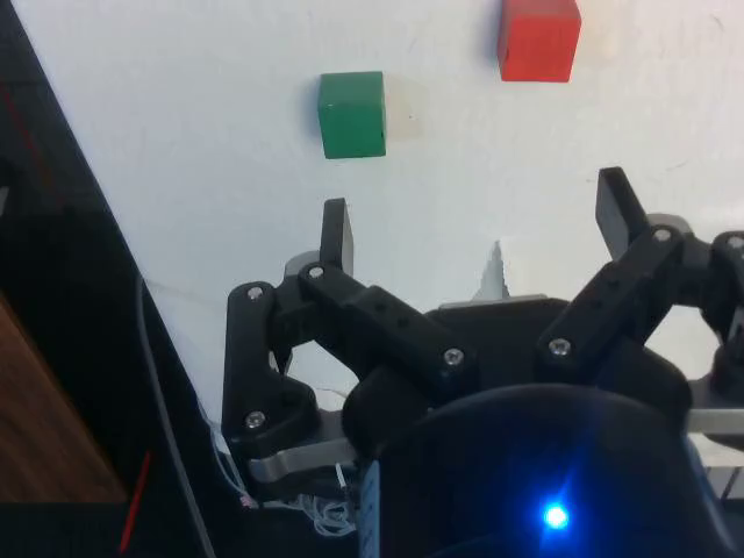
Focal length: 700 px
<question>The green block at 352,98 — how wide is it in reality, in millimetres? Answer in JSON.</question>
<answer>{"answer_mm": 50}</answer>
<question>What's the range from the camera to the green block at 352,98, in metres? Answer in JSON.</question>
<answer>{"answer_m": 0.542}</answer>
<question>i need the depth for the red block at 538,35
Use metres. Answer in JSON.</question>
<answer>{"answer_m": 0.493}</answer>
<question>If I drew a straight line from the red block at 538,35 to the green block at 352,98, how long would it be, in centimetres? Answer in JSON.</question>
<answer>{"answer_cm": 14.2}</answer>
